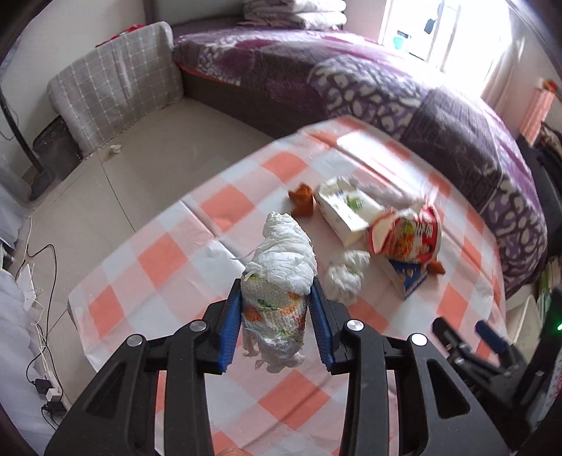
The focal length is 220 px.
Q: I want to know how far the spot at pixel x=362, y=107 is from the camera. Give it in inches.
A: Around 16.8 inches
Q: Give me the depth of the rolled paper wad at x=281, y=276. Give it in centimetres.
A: Around 10.4 centimetres
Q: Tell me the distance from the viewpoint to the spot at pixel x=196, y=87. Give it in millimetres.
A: Around 860 millimetres
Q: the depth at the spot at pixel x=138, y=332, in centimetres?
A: Around 19.3 centimetres
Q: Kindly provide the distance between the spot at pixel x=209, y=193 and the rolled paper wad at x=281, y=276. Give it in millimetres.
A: Around 223 millimetres
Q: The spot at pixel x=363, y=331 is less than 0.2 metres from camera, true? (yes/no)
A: Yes
